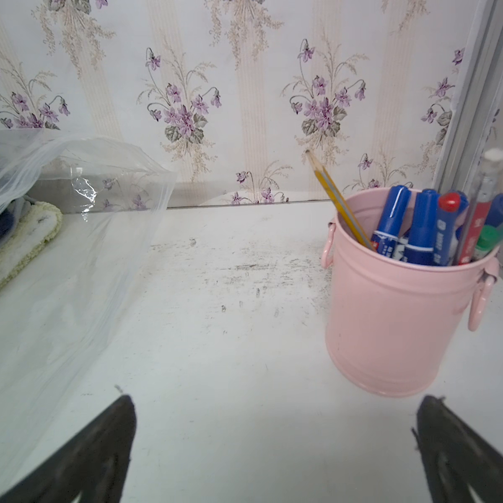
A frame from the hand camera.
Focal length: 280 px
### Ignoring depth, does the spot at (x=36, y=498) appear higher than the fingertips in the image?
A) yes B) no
B)

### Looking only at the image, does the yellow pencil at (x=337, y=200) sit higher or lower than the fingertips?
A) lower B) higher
B)

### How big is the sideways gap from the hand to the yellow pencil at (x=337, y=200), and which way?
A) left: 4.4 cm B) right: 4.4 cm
B)

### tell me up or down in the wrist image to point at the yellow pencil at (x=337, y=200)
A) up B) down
A)

